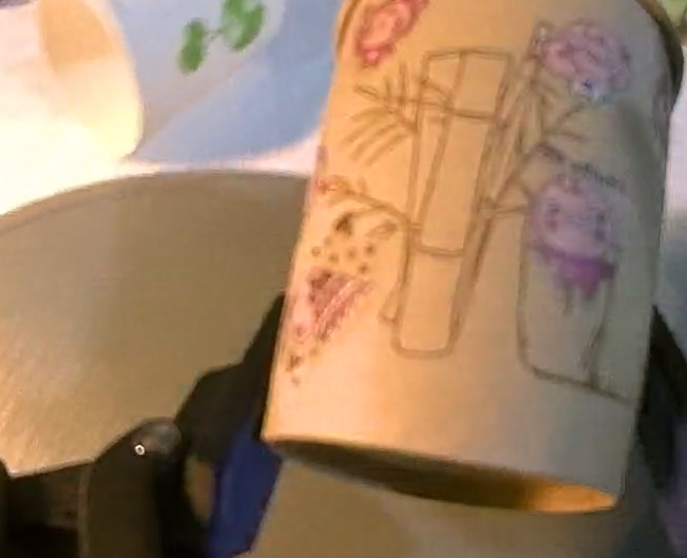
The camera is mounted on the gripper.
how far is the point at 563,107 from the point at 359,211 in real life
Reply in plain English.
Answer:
Looks like 3.3 cm.
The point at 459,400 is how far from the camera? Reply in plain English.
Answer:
The point at 459,400 sits about 7.8 cm away.
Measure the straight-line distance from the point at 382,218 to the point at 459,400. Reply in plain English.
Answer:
Just about 2.6 cm.
